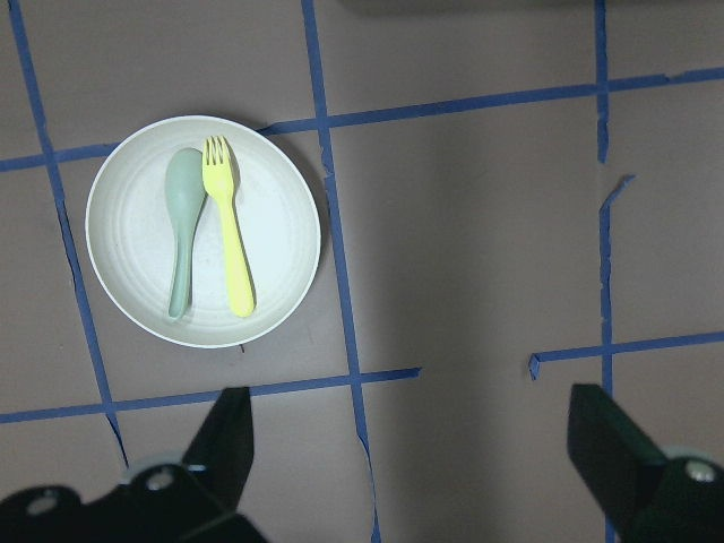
<question>how far do the fingers have to go forward to get to the plate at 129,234
Roughly is fine.</question>
<answer>31 cm.</answer>
<question>how far do the fingers have to go forward to get to the fork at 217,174
Roughly is fine.</question>
<answer>30 cm.</answer>
<question>how far do the fingers have to go forward to get to the grey-green spoon
Roughly is fine.</question>
<answer>31 cm.</answer>
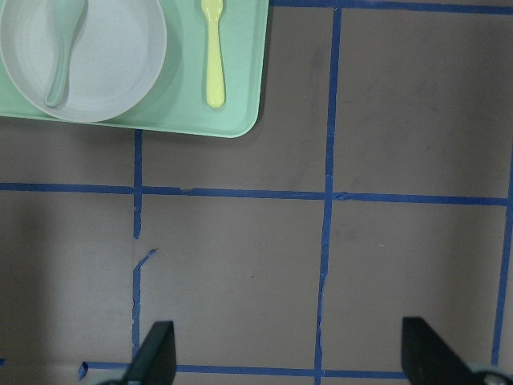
<question>how far do the fingers have to go forward to get to the plate at 118,55
Roughly is fine.</question>
<answer>32 cm.</answer>
